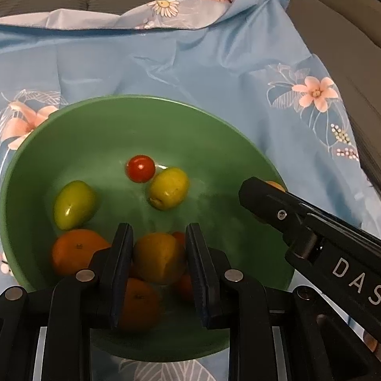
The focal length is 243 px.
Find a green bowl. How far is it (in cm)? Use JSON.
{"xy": [92, 117], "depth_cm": 20.0}
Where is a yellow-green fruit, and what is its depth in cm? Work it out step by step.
Pixel: (168, 188)
Opposite edges: (156, 208), (180, 169)
Size in the image = sqrt((180 - 156)**2 + (208 - 169)**2) = 46 px
Actual size ~ 4.3 cm
Distance = focal length * actual size / size in the image = 243 * 4.3 / 46 = 22.7 cm
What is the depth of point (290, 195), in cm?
10.9
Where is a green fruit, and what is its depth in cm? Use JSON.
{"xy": [74, 205], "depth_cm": 18.2}
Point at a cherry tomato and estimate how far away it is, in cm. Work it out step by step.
Pixel: (141, 168)
Opposite edges: (125, 168), (156, 168)
Size in the image = 156 - 125 = 31 px
Actual size ~ 3.0 cm
Distance = focal length * actual size / size in the image = 243 * 3.0 / 31 = 23.5 cm
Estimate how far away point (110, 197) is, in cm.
22.3
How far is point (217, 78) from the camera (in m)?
0.475
